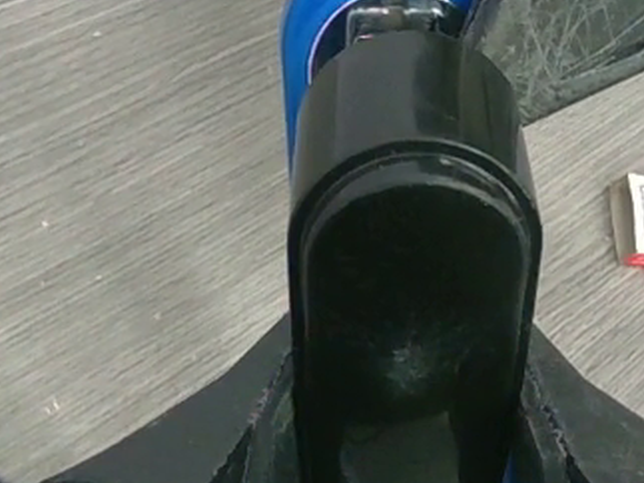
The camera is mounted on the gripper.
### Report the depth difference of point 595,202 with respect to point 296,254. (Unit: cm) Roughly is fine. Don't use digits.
twenty-eight centimetres

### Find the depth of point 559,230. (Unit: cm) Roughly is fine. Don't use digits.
thirty-six centimetres

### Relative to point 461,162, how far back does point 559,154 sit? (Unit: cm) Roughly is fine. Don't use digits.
twenty-nine centimetres

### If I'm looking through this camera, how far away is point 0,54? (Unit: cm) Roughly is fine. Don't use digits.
thirty-two centimetres

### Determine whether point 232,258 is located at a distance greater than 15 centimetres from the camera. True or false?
true

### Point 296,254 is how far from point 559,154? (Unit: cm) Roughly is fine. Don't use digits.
thirty-one centimetres

